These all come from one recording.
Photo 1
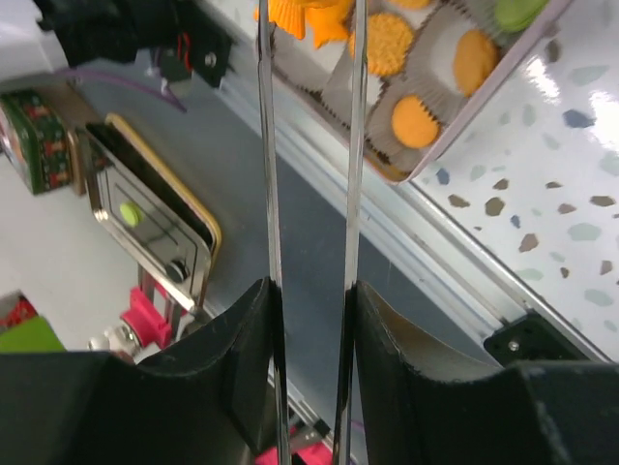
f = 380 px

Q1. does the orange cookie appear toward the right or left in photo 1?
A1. Right.

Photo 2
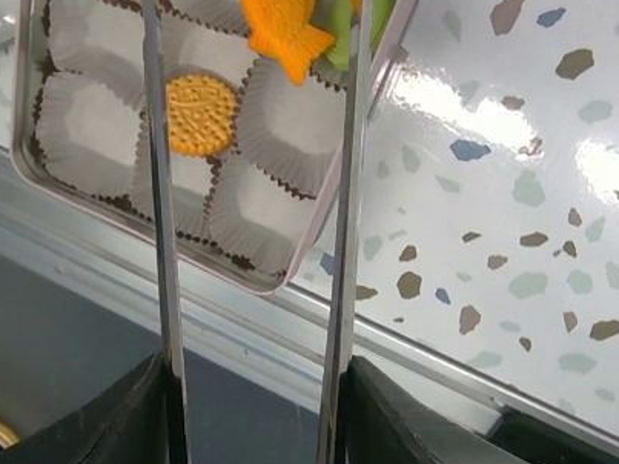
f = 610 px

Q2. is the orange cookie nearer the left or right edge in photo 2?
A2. Left.

